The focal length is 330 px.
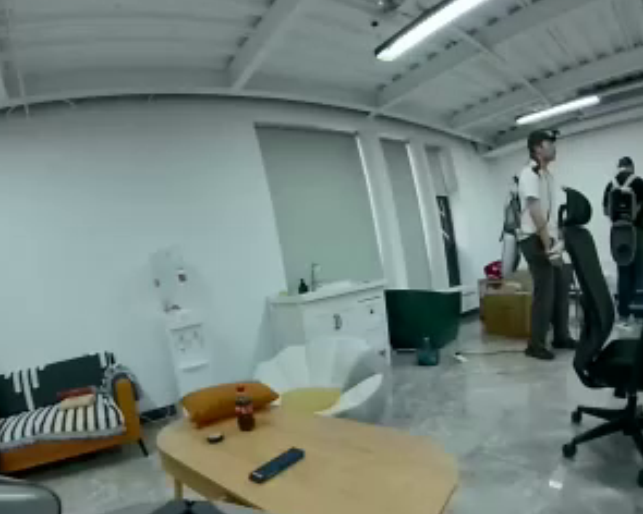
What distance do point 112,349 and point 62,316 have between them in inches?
17.37

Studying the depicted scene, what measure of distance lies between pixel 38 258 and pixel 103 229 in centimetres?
52.6

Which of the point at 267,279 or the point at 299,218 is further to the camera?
the point at 299,218

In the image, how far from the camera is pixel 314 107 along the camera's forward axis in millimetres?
3683

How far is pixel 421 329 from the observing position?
3.153m

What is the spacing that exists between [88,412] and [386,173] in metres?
3.975

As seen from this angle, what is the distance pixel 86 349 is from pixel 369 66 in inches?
142.08

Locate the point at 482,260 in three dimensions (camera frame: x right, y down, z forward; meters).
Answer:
(2.387, -0.022, 5.137)

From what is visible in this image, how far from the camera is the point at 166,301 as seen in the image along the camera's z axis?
207.8 cm

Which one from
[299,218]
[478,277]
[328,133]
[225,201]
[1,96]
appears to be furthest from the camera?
[478,277]

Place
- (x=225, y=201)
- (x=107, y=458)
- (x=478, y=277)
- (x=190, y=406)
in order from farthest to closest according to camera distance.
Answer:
(x=478, y=277)
(x=225, y=201)
(x=107, y=458)
(x=190, y=406)

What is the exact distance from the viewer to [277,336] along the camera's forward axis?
2765 mm

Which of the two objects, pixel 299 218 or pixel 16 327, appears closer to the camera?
pixel 16 327

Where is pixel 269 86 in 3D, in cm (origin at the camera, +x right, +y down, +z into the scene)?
(-39.4, -160.1, 307.4)

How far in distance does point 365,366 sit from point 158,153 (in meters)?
2.215

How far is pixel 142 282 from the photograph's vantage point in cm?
218.9

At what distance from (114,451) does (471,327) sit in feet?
13.296

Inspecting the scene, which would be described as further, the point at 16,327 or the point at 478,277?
the point at 478,277

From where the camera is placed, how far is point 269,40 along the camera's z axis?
2.347m

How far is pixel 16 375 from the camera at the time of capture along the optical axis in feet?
4.775

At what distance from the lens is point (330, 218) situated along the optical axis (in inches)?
139.96

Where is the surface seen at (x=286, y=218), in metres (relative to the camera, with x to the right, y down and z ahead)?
(-0.313, -0.359, 3.185)

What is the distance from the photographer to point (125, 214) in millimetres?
2208
